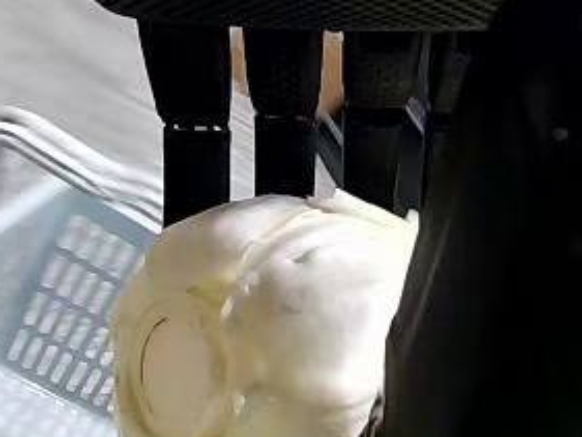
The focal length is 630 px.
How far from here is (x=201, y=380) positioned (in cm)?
10.7

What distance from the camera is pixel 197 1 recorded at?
0.263ft

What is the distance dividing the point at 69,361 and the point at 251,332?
1.837 feet

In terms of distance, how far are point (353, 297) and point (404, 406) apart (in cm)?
3.2

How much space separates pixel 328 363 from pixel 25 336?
0.57m

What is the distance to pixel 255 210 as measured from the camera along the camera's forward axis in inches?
4.50

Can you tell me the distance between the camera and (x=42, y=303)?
1.945 feet

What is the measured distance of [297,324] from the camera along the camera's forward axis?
10.1 cm

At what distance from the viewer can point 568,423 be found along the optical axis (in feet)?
0.18

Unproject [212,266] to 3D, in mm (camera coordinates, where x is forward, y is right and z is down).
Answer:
(110, -13, 8)

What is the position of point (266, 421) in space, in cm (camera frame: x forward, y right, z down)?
(9.9, -0.4, 3.1)

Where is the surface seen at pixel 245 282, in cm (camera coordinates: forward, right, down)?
(10.6, -0.7, 1.1)

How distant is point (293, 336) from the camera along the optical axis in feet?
0.33

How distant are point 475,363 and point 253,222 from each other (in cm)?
5.9

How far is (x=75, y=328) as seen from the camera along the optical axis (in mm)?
600

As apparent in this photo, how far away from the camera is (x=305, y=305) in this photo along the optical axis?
0.10 metres
